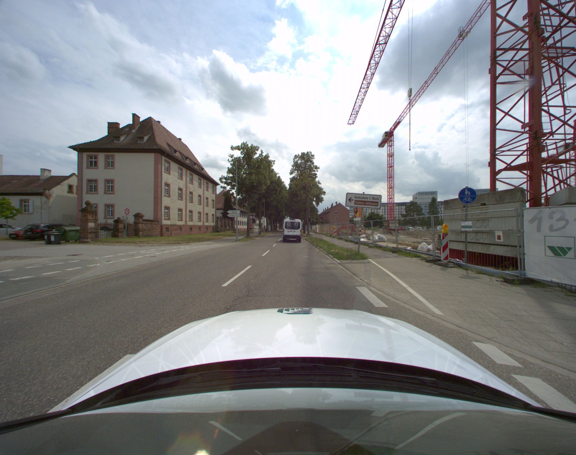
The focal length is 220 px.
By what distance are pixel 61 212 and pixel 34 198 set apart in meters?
3.14

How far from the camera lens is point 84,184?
28809 millimetres

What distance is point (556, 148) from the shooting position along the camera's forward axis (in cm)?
935

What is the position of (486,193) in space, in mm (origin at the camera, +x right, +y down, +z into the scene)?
(8040, -1346, 8930)

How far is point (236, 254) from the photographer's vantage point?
1211 centimetres

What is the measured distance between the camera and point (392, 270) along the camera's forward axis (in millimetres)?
7666

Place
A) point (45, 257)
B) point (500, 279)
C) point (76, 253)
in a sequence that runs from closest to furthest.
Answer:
1. point (500, 279)
2. point (45, 257)
3. point (76, 253)

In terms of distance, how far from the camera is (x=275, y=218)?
76.7 meters

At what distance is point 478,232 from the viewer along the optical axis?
928cm

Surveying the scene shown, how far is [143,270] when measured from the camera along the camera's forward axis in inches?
309

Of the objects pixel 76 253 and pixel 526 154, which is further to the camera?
pixel 76 253

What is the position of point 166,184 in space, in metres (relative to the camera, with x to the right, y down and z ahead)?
(-18.00, -5.95, 30.78)

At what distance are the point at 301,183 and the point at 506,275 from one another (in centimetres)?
3121

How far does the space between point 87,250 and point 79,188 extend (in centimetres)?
2208

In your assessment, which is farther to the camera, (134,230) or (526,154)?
(134,230)

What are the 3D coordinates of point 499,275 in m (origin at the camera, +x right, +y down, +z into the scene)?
(5.85, 1.37, 6.06)

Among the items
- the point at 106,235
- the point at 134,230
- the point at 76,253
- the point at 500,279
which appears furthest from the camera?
the point at 134,230

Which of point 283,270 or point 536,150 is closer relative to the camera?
point 283,270

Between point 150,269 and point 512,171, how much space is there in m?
16.5

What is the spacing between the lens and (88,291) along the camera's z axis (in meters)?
5.33

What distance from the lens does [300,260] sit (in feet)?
34.2

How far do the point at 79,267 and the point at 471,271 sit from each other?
14.3m

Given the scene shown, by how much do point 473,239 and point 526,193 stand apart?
261 cm
